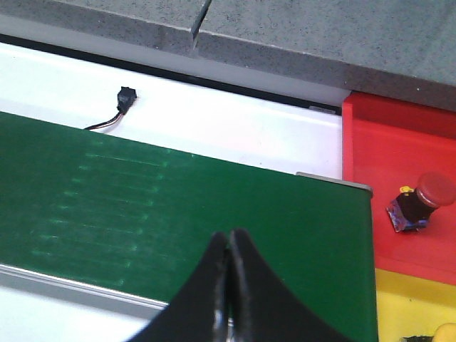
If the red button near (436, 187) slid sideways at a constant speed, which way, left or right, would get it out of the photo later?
left
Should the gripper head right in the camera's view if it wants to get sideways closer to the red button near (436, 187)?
yes
